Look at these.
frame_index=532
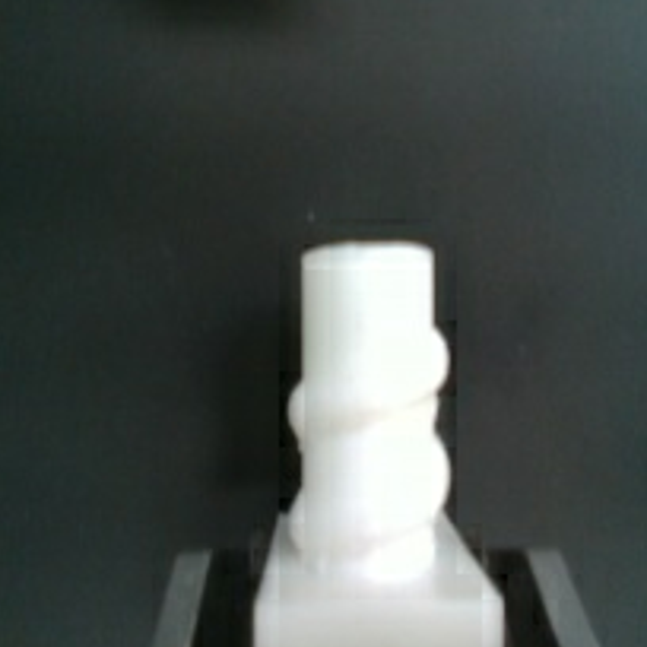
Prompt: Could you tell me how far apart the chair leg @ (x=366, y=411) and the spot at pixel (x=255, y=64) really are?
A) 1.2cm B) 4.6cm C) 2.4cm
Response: B) 4.6cm

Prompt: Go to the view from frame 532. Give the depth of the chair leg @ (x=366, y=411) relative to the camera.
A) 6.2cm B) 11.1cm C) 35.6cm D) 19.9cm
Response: A) 6.2cm

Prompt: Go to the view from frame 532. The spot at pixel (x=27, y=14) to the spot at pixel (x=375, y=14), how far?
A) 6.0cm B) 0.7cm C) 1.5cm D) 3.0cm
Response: A) 6.0cm

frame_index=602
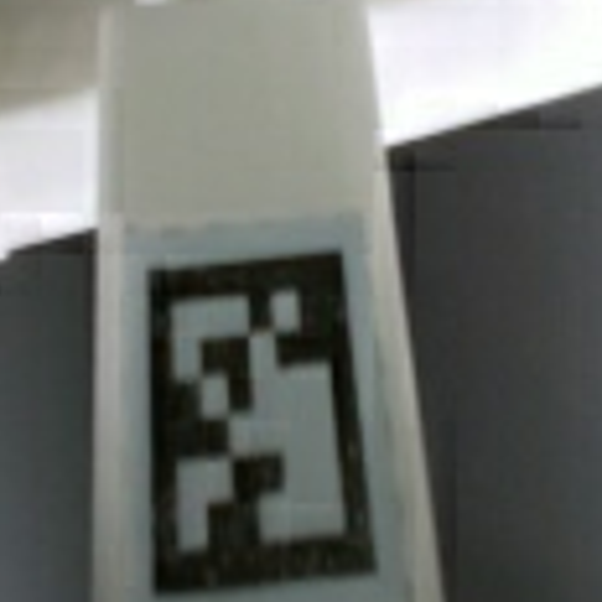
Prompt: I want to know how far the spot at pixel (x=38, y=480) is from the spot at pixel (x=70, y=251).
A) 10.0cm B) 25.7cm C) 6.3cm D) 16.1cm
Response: C) 6.3cm

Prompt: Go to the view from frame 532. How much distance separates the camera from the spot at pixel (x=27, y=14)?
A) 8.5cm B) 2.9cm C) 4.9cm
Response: A) 8.5cm

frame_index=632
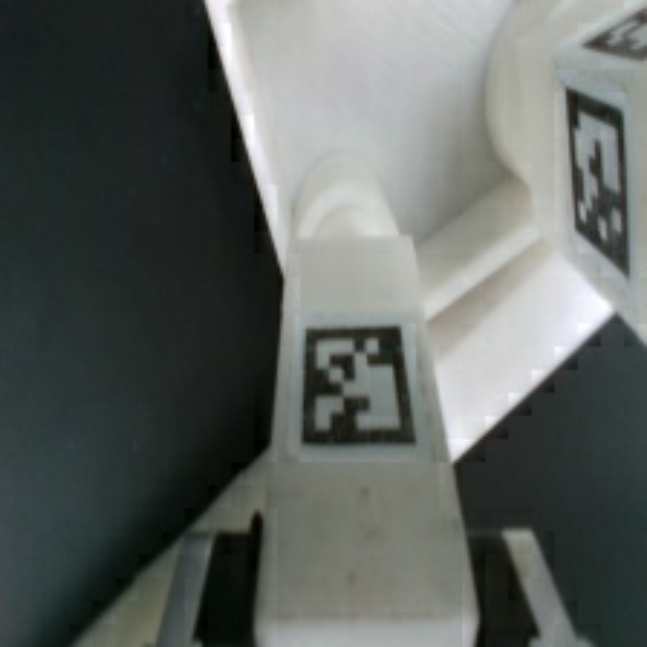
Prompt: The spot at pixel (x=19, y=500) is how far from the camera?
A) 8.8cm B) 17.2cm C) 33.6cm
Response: B) 17.2cm

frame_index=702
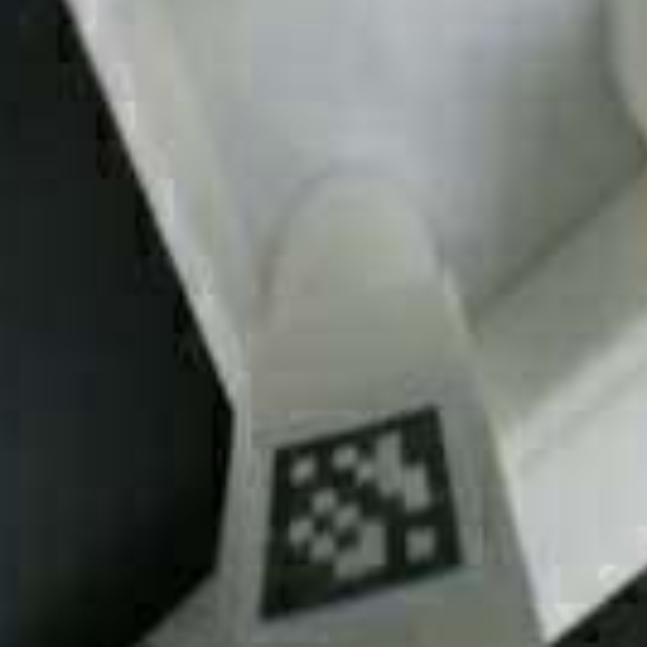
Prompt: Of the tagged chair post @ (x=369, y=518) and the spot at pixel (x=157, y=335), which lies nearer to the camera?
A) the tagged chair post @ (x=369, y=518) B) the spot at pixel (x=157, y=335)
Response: A) the tagged chair post @ (x=369, y=518)

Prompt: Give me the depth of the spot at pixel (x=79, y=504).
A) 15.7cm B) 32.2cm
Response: A) 15.7cm

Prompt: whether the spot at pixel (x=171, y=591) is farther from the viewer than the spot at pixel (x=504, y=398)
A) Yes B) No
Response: A) Yes

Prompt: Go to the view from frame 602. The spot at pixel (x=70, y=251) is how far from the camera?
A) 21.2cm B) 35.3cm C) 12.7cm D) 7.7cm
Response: A) 21.2cm

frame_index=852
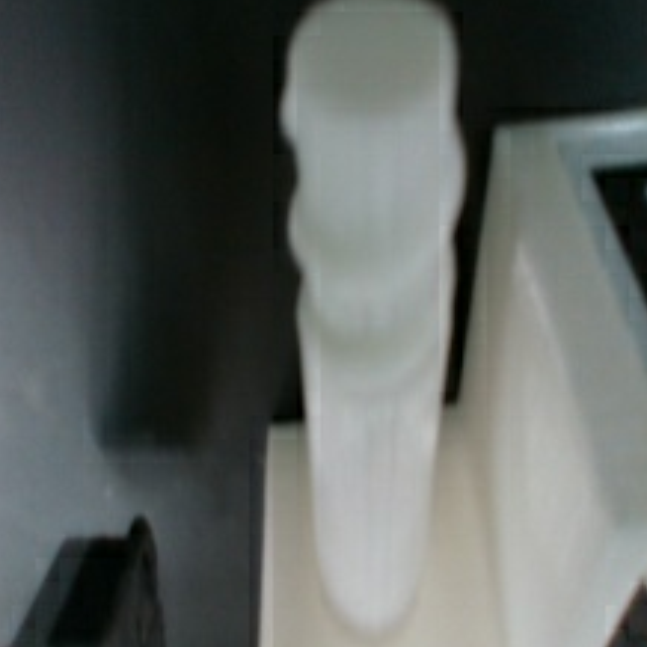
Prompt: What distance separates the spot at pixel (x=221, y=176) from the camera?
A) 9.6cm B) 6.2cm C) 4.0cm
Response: B) 6.2cm

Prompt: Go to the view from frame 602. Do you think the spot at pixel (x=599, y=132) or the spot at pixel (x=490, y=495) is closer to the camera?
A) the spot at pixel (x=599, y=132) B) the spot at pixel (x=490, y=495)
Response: A) the spot at pixel (x=599, y=132)

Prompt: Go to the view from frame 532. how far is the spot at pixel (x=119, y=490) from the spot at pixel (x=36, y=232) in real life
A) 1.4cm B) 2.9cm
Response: B) 2.9cm

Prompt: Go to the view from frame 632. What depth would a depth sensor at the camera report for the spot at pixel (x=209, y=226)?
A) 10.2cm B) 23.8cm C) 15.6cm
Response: C) 15.6cm

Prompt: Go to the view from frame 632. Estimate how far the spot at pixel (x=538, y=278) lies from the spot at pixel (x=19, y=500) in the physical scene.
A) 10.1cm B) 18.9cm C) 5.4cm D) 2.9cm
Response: B) 18.9cm

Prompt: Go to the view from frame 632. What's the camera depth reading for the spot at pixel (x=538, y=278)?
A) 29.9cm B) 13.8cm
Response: B) 13.8cm

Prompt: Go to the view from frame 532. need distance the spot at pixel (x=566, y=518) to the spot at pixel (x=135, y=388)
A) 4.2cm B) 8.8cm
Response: B) 8.8cm

